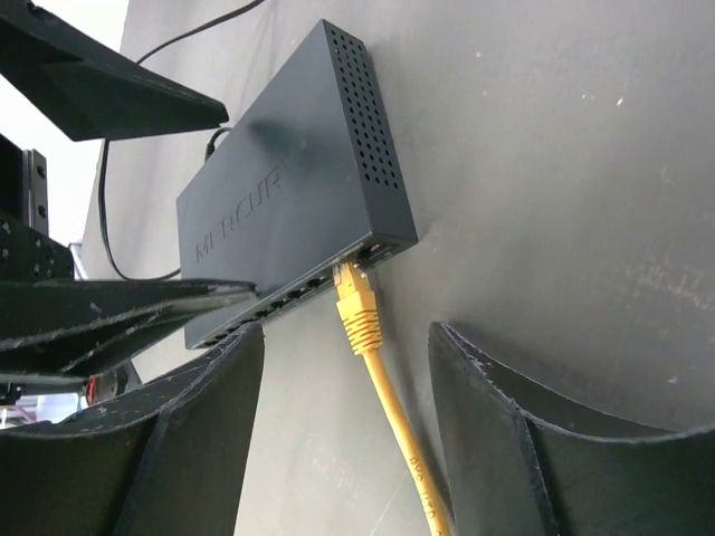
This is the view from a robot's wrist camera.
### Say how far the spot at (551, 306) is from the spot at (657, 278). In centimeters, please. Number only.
2.7

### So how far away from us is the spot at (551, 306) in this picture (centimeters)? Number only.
12.6

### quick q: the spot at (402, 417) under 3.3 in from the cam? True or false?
false

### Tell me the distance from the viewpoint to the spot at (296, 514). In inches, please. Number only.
7.9

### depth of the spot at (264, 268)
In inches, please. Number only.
7.7

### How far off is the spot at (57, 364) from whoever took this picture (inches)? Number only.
6.4

